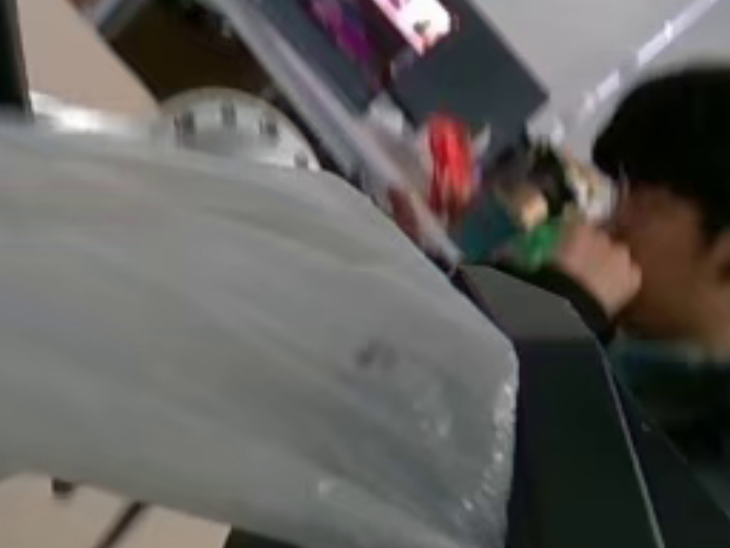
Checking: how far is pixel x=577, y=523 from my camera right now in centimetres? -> 6
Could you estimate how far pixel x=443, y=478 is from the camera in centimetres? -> 7
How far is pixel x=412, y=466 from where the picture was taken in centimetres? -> 7
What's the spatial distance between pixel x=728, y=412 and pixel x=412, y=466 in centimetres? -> 97
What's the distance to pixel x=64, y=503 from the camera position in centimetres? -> 35
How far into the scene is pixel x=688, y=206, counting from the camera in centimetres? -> 99
